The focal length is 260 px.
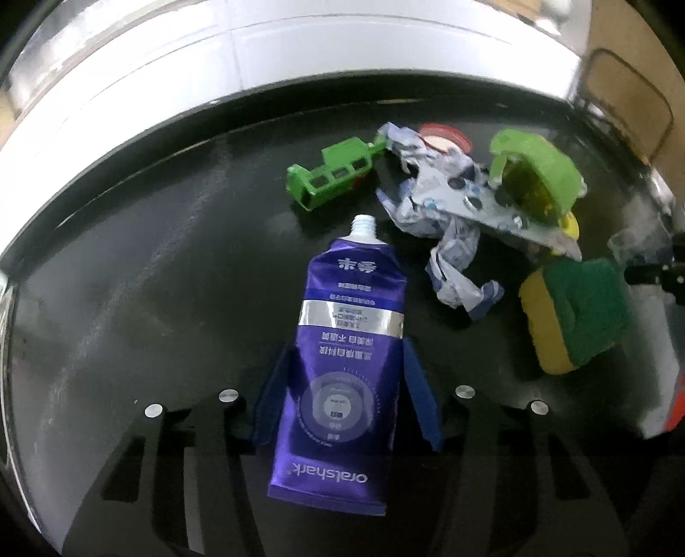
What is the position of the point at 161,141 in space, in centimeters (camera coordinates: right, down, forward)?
(-19.6, -14.7, 20.5)

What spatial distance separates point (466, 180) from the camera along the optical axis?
0.446ft

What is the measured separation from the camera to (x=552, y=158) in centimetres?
9.3

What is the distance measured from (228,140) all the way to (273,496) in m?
0.289

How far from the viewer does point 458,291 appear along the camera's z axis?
0.405ft

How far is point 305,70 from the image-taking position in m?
0.218

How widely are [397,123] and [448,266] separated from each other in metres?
0.189

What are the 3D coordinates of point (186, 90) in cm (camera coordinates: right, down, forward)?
(-16.2, -19.3, 18.3)

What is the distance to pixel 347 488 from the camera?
7.9 cm

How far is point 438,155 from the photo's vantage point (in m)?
0.175

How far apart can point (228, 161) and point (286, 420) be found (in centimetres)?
21.6

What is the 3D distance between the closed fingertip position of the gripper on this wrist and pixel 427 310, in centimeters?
5.1

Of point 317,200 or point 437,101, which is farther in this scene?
point 437,101

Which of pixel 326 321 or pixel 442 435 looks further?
pixel 326 321

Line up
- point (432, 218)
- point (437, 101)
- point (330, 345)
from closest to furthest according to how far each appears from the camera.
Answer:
1. point (330, 345)
2. point (432, 218)
3. point (437, 101)

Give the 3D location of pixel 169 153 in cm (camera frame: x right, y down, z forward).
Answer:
(-19.2, -13.8, 22.1)

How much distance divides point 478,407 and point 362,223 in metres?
0.110

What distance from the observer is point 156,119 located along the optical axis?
19.1cm

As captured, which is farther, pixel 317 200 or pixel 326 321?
pixel 317 200

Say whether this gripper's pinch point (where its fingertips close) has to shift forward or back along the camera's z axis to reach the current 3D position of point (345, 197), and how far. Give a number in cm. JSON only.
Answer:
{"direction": "forward", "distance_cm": 5.0}

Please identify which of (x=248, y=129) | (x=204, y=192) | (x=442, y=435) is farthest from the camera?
(x=248, y=129)

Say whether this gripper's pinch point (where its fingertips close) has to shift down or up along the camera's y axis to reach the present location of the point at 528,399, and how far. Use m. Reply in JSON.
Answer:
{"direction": "down", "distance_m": 0.036}

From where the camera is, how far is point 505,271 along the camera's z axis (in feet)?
0.499

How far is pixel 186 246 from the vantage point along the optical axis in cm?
16.3

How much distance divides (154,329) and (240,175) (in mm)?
138

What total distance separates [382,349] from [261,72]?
281 millimetres

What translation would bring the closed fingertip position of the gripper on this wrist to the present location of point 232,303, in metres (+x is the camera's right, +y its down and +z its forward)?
(-0.064, -0.020, 0.012)
